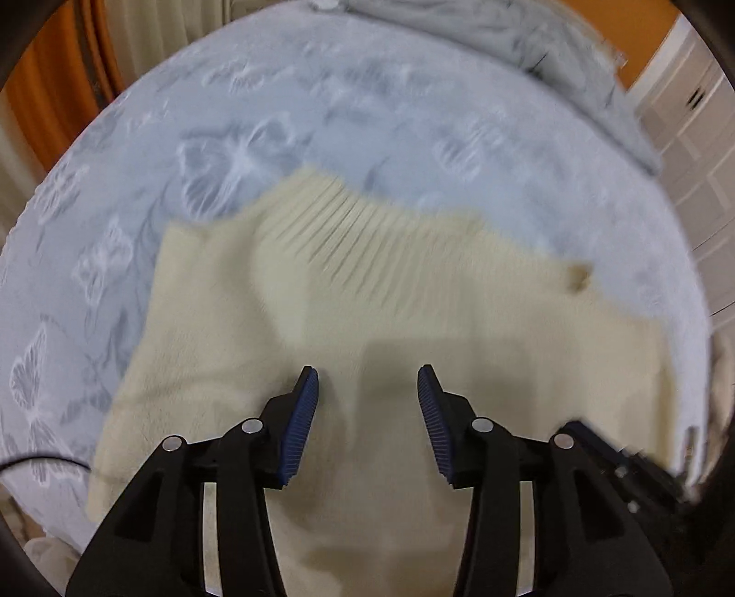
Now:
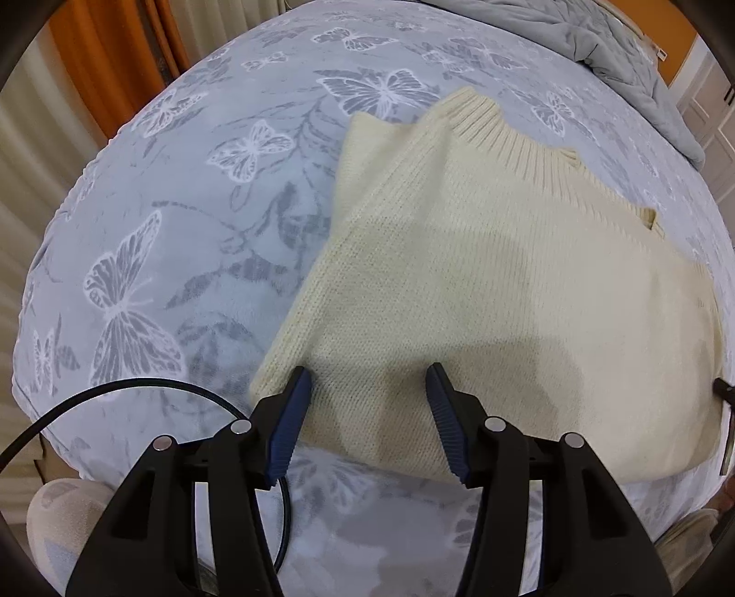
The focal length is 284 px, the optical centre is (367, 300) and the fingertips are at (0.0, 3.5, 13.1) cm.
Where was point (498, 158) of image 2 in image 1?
[325, 265]
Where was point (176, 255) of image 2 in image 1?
[58, 377]
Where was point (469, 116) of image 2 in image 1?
[293, 210]
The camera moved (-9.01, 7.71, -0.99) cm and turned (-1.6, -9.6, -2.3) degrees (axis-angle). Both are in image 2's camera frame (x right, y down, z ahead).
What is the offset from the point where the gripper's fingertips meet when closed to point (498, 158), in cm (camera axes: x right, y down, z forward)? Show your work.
Same point in image 1: (325, 265)
Lens distortion: too large to triangulate
Depth by eye ≈ 17.0 cm
Right of the camera ≈ 9.5 cm
Down from the camera ≈ -10.2 cm
From the fingertips = (right, down, depth) - fingertips = (9.5, -10.2, 17.0) - (0.0, 3.5, 13.1) = (9.5, -13.7, 3.9) cm
Between the fingers? no
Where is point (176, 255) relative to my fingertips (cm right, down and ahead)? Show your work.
Same point in image 1: (58, 377)
Lens distortion: too large to triangulate
Depth by eye ≈ 15.7 cm
Right of the camera ≈ -12.8 cm
Down from the camera ≈ -3.0 cm
From the fingertips = (right, down, depth) - fingertips = (-12.8, -3.0, 15.7) - (0.0, 3.5, 13.1) = (-12.8, -6.5, 2.6) cm
Between the fingers? no
